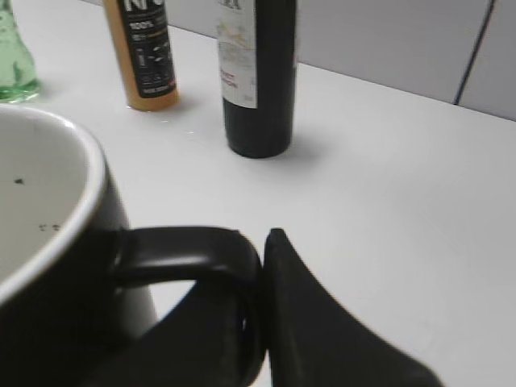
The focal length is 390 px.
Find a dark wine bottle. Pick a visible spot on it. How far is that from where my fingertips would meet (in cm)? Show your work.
Where the fingertips would meet: at (255, 261), depth ~ 12.1 cm
Dark wine bottle: at (255, 28), depth ~ 26.1 cm
Forward = object depth - fingertip depth = 26.1 - 12.1 = 14.0 cm
Right of the fingertips ~ -0.2 cm
Down from the fingertips ~ -12.4 cm
Distance = sqrt(forward**2 + right**2 + down**2) = sqrt(14.0**2 + (-0.2)**2 + (-12.4)**2) = 18.7 cm
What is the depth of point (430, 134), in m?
0.361
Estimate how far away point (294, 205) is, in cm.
28.5
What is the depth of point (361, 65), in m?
0.442
